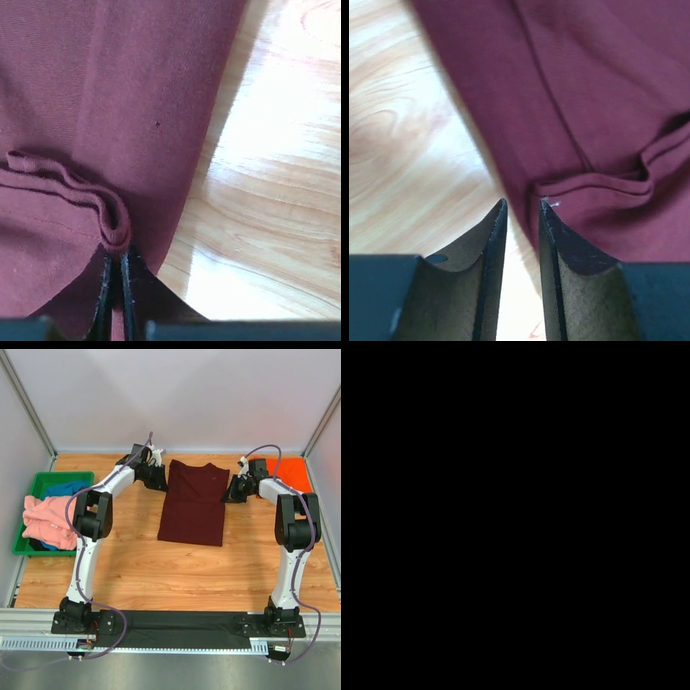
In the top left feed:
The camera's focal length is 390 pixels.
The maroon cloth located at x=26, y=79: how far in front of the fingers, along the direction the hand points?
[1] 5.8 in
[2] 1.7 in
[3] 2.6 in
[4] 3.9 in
[3] 2.6 in
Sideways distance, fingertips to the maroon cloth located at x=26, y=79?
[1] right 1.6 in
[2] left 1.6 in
[2] left 1.6 in
